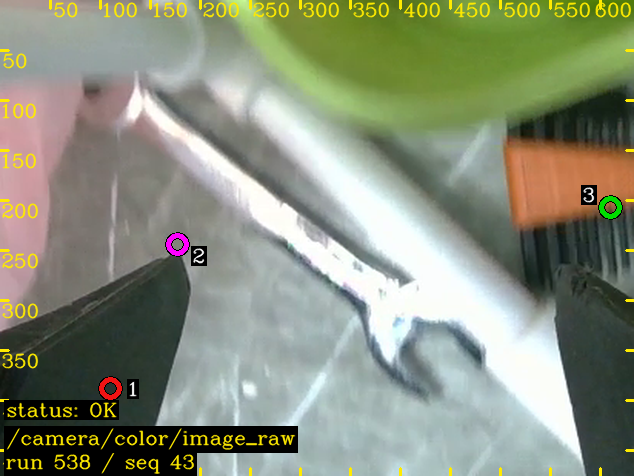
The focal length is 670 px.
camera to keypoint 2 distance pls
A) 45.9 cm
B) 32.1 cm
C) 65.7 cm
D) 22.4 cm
B
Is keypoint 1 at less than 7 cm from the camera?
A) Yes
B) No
B
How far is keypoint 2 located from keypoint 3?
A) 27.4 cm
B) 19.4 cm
B
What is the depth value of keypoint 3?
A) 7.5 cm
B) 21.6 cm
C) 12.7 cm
B
